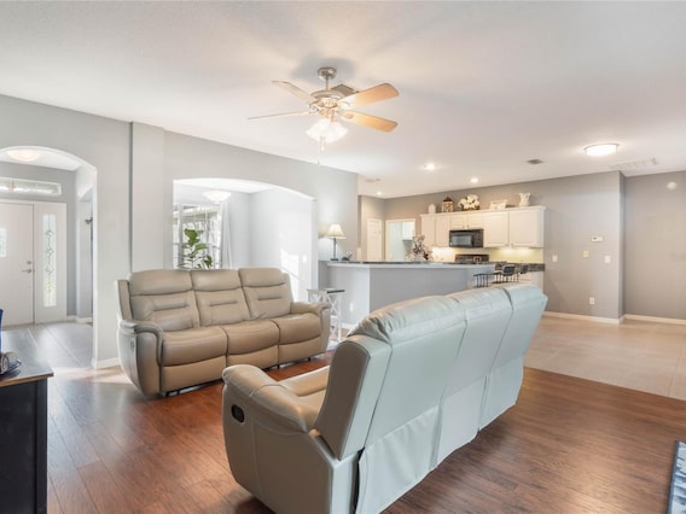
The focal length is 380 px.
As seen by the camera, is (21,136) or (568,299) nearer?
(21,136)

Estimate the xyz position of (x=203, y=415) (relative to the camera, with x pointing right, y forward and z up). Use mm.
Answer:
(-1094, 2958, -1241)

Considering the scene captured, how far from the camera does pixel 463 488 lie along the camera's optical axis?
83.3 inches

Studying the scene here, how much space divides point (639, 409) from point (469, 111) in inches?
118

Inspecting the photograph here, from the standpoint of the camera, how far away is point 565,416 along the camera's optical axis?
3072 mm

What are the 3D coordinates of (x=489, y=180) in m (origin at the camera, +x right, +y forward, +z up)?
(2.87, 7.69, 1.51)

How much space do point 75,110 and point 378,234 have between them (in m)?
7.49

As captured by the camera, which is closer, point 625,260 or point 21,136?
point 21,136

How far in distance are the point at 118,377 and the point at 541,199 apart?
7639 millimetres

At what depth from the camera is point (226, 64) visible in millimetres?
2889

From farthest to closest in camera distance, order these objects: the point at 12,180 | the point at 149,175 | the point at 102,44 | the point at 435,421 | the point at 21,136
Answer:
the point at 12,180 > the point at 149,175 > the point at 21,136 > the point at 102,44 > the point at 435,421

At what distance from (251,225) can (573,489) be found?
7.58m

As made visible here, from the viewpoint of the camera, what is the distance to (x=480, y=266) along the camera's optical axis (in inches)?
254

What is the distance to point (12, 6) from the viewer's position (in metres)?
2.18

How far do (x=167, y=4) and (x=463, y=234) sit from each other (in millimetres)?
7178

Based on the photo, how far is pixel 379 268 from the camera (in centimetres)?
588

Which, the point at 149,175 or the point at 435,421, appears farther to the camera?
the point at 149,175

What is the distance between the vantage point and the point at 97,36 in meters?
2.49

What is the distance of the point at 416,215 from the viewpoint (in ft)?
31.8

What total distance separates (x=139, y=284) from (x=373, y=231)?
7.09 m

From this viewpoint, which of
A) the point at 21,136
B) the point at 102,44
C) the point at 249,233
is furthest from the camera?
the point at 249,233

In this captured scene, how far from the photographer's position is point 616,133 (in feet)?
15.2

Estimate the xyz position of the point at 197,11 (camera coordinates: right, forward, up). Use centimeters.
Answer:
(-86, 223, 145)
